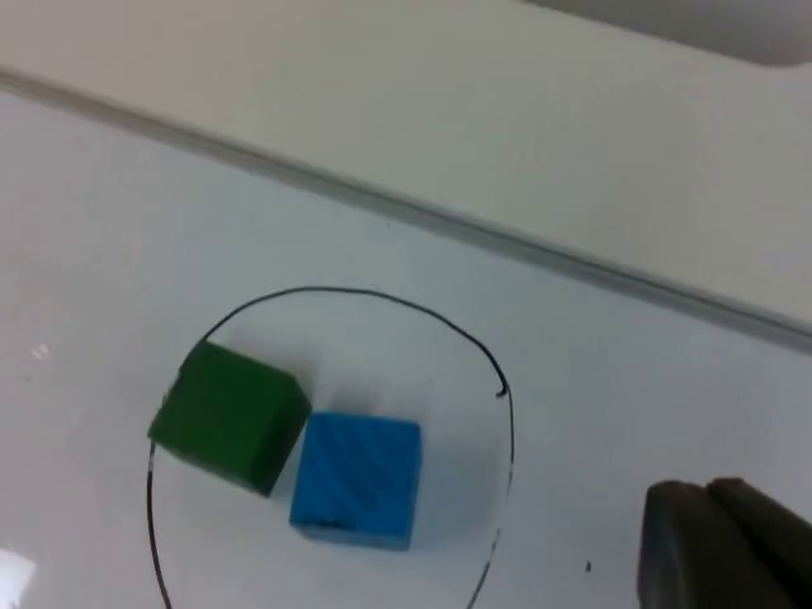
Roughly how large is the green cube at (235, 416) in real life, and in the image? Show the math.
Physical span ≈ 6.1 cm
Edge pixels: (173, 387), (293, 444)
Span in pixels = √((293 - 173)² + (444 - 387)²) = 133 px
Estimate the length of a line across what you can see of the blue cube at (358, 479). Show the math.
Physical span ≈ 4.9 cm
Edge pixels: (298, 471), (417, 487)
Span in pixels = √((417 - 298)² + (487 - 471)²) = 120 px
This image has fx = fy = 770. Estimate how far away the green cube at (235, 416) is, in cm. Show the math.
Depth = focal length · physical span / span in pixels = 770 · 6.1 / 133 = 35.3 cm
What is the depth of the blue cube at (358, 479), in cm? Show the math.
Depth = focal length · physical span / span in pixels = 770 · 4.9 / 120 = 31.4 cm
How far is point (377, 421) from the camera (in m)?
0.326
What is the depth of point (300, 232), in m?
0.422
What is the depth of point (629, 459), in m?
0.366
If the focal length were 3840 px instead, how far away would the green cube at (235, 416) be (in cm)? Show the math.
Depth = focal length · physical span / span in pixels = 3840 · 6.1 / 133 = 176.1 cm
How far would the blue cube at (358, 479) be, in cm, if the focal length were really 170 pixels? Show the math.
Depth = focal length · physical span / span in pixels = 170 · 4.9 / 120 = 6.9 cm
